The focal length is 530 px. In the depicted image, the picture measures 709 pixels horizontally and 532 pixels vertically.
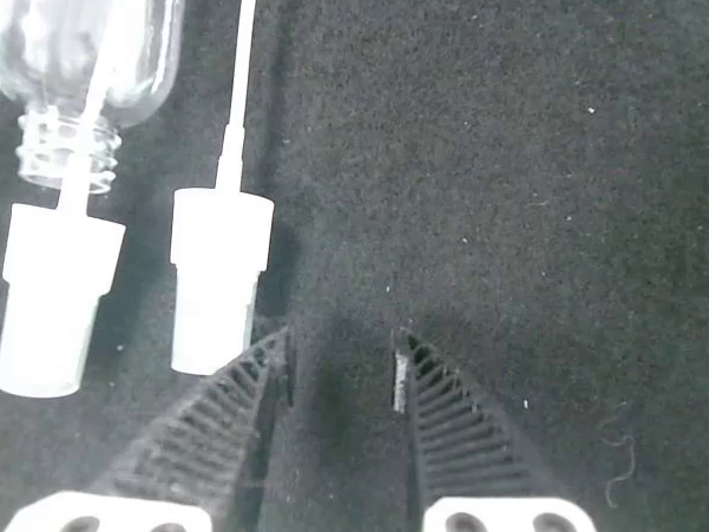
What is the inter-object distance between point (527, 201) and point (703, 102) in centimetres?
5.7

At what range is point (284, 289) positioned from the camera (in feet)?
0.48

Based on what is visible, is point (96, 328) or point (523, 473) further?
point (96, 328)

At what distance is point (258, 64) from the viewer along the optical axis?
151 millimetres

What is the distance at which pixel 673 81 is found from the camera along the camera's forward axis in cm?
15.3

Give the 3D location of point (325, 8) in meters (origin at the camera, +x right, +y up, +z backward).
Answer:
(-0.008, 0.072, -0.151)

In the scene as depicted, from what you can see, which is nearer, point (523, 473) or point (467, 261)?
point (523, 473)

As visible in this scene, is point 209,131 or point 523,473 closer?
point 523,473

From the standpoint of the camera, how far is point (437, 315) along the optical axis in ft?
0.48

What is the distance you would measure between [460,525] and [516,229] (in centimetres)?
9.1

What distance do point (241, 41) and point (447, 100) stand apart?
0.06 meters

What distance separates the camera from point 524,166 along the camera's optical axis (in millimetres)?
151

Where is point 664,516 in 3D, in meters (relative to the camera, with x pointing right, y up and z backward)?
(0.084, -0.068, -0.146)

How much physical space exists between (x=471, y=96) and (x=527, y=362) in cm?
7.6

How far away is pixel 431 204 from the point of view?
15.0 centimetres

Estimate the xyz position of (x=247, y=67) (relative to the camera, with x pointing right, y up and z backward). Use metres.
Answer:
(-0.030, 0.056, -0.151)

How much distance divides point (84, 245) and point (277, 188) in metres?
0.05

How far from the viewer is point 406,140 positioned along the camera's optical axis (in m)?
0.15

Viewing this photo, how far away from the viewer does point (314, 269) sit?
5.83 inches

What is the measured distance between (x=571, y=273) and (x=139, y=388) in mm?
123

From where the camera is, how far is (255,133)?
15.0 centimetres
